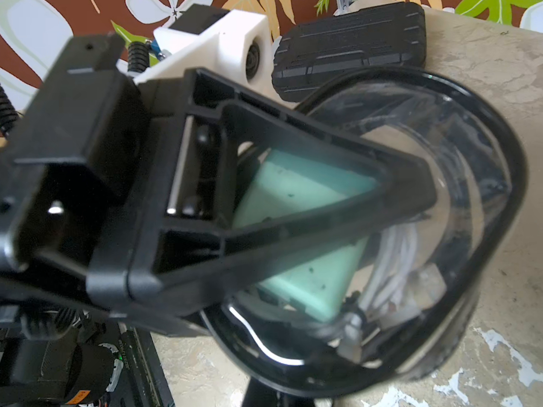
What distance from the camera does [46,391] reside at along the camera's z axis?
0.304 m

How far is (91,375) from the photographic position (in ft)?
1.186

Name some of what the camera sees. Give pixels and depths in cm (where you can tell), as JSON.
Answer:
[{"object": "mint plug", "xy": [311, 286], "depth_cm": 8.0}, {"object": "coiled white cable", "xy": [395, 259]}]

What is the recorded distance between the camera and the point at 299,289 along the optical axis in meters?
0.080

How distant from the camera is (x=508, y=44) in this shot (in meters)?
0.423

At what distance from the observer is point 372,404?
29.0cm

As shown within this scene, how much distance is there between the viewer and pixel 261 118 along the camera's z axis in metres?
0.086

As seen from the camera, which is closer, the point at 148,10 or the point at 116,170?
the point at 116,170

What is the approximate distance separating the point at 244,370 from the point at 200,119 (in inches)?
2.52

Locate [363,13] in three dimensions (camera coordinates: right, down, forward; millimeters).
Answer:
(158, -302, 473)

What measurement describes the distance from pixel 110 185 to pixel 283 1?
66.0cm

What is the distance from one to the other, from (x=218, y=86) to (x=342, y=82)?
4.7 cm

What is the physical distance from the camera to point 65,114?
0.063 m

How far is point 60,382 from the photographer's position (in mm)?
316

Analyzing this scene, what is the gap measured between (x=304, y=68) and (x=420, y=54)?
171mm

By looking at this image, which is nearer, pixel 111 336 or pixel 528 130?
pixel 528 130

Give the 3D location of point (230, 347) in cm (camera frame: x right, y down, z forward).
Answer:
(-1.1, 3.6, 7.9)

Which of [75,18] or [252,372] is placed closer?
[252,372]
